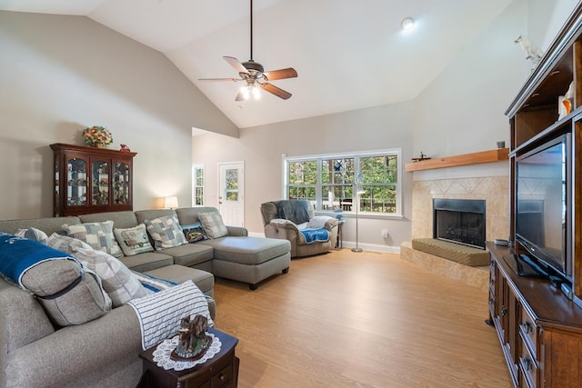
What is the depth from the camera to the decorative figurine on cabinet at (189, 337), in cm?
122.0
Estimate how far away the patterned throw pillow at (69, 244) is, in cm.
172.8
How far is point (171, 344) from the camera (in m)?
1.191
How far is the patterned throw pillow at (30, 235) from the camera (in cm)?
200.6
